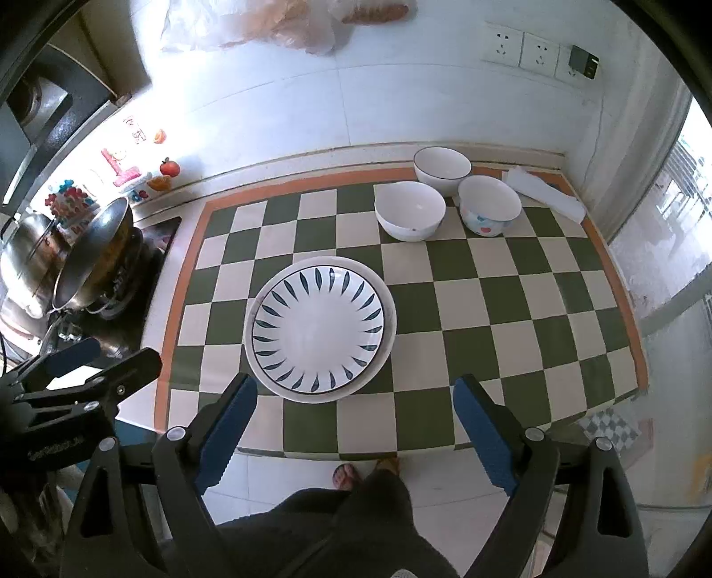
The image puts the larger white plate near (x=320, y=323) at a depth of 37.6 centimeters.
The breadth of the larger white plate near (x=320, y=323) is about 20.3 centimeters.
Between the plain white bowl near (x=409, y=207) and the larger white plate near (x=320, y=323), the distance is 24.6 centimeters.
